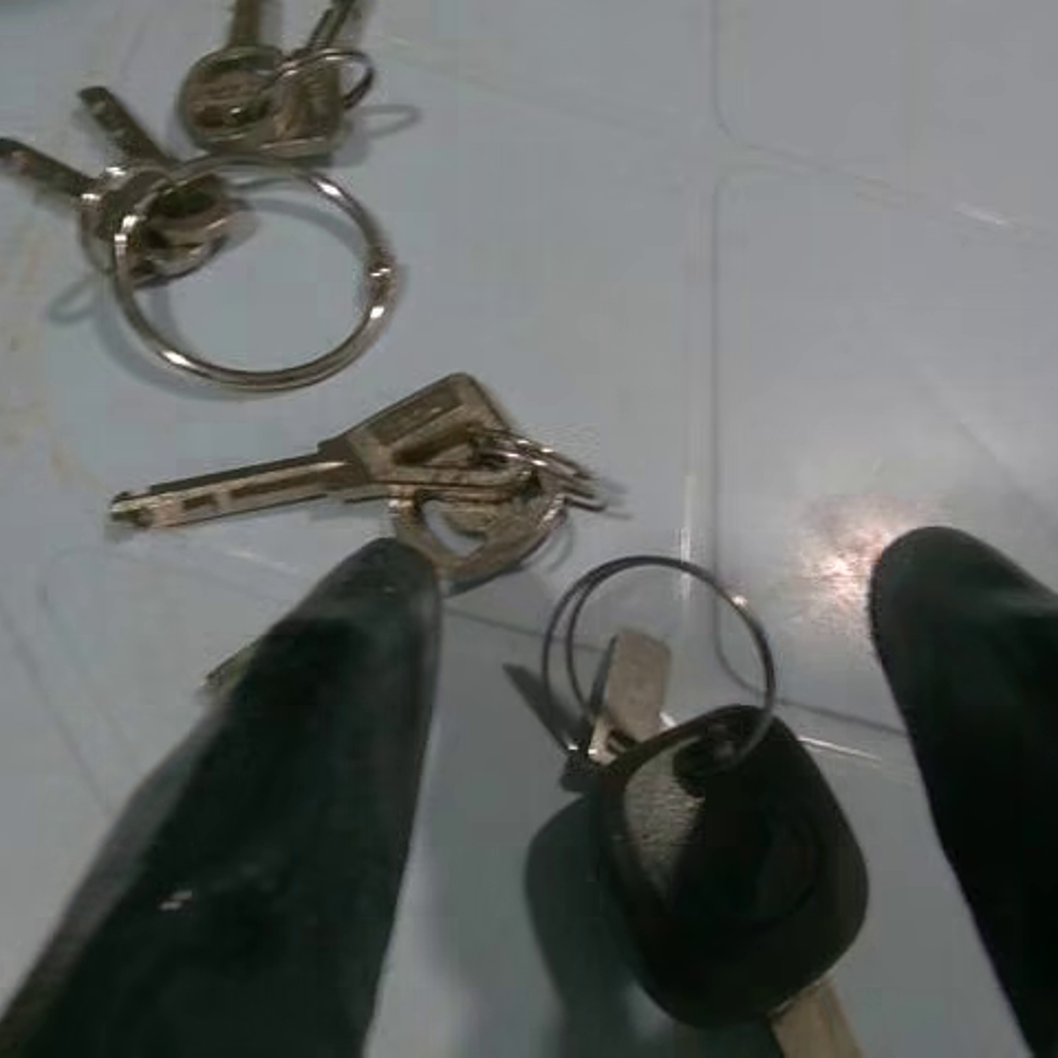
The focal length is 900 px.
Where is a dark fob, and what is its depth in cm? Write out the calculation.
Position in the image: (735, 876)
Opposite edges: (618, 914), (844, 820)
Span in the image = √((844 − 618)² + (914 − 820)²) = 245 px
Actual span ≈ 2.8 cm
Depth = focal length × actual span ÷ span in the image = 900 × 2.8 ÷ 245 = 10.3 cm
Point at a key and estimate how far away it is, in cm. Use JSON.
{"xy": [190, 214], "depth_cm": 13.7}
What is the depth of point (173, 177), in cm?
13.7
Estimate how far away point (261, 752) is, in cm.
6.3
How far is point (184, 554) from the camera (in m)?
0.120
